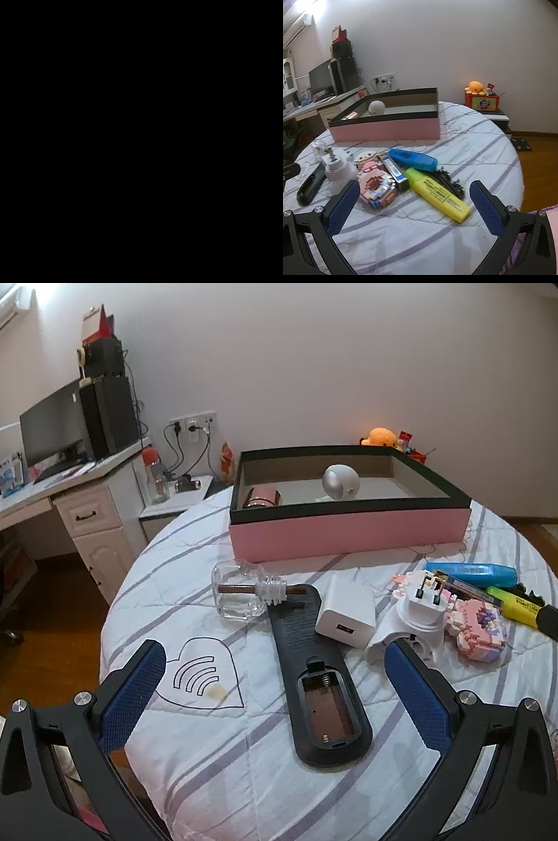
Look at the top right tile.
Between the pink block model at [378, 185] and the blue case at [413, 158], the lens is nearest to the pink block model.
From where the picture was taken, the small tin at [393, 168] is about 7.3in away.
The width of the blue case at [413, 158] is 1.0in.
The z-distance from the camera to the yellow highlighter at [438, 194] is 5.7in.
